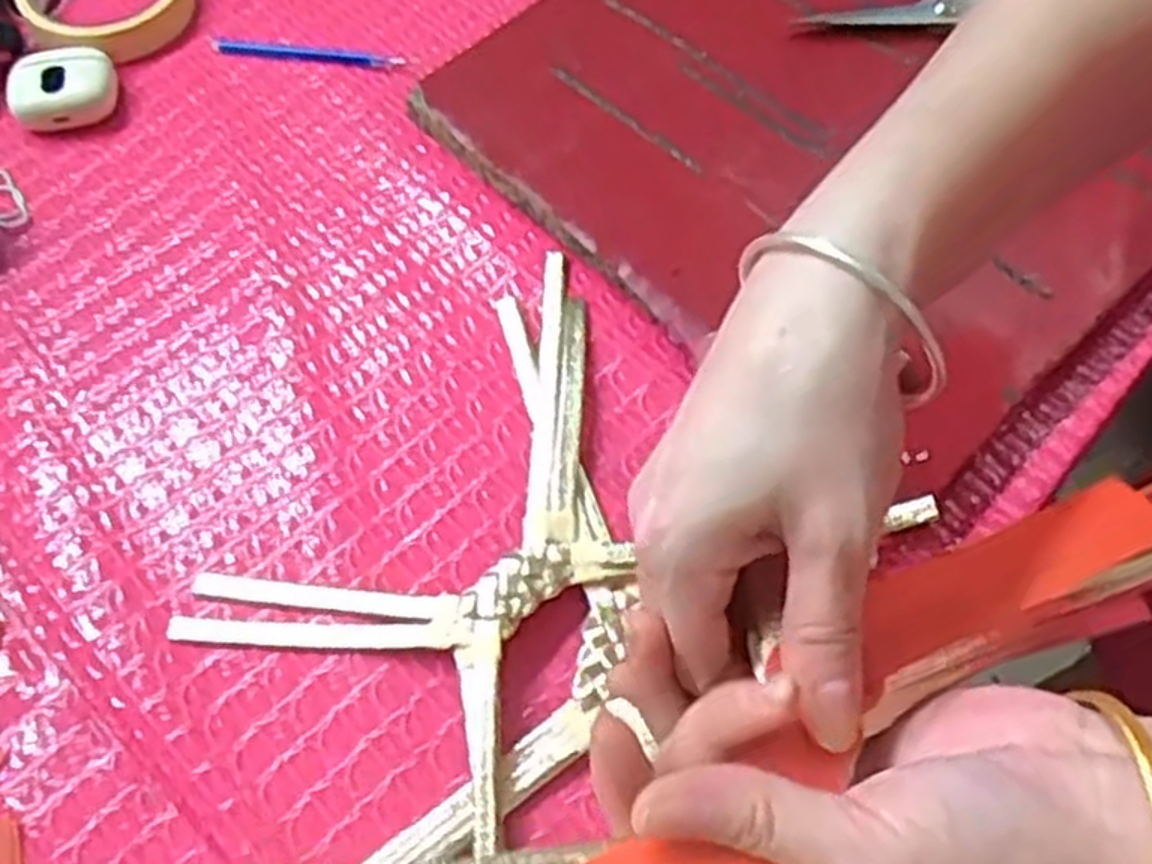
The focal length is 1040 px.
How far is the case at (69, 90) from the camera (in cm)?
52.9
